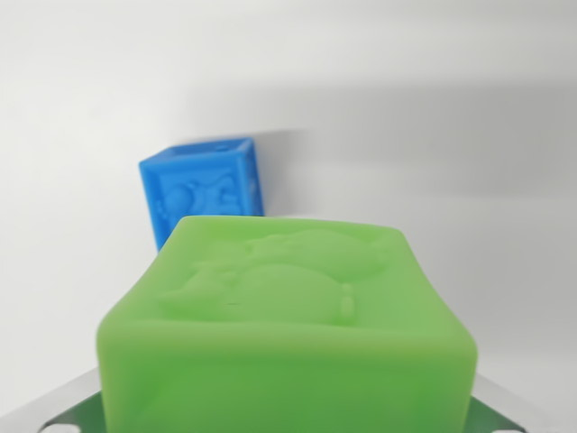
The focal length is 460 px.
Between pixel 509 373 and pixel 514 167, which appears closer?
pixel 514 167

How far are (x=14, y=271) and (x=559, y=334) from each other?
371 millimetres

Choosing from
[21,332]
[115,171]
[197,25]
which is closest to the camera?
[197,25]

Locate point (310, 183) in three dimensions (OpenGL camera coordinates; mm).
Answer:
(10, 22, -289)

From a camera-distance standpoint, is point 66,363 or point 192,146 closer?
point 192,146

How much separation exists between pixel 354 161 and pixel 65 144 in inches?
7.05

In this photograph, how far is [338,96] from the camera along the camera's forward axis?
0.898ft

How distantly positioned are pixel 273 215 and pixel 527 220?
16.2 cm

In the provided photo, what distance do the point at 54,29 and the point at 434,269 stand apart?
0.274 m

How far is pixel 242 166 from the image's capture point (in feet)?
0.775

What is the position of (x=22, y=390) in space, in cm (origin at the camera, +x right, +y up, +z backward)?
(-19.7, -12.5, -33.2)

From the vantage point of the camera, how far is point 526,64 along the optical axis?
0.267 m

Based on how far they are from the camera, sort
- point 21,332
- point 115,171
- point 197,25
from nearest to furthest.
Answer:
point 197,25 < point 115,171 < point 21,332

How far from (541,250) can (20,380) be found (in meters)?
0.371

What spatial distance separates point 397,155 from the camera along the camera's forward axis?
283mm

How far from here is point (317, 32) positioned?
0.264m

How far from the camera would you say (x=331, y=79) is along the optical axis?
27.1cm

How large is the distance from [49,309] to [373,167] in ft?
0.783

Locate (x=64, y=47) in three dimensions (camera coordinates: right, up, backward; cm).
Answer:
(-13.4, 9.9, -26.8)

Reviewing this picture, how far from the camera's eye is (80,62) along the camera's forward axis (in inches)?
10.64

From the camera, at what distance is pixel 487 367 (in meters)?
0.324

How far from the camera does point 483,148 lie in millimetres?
281
